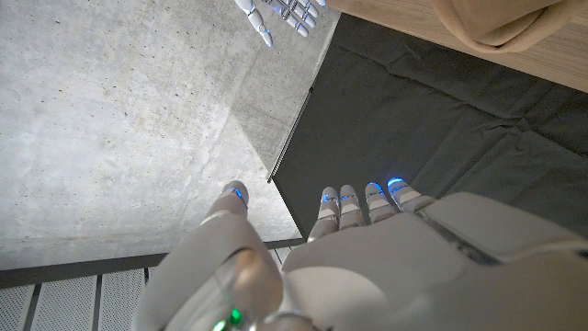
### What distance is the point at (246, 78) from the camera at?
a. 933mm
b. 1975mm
a

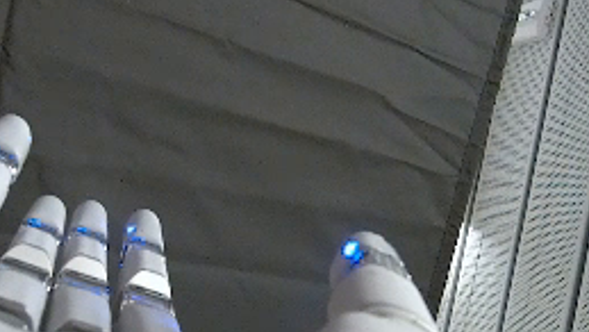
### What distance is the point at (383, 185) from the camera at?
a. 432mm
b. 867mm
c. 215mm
b

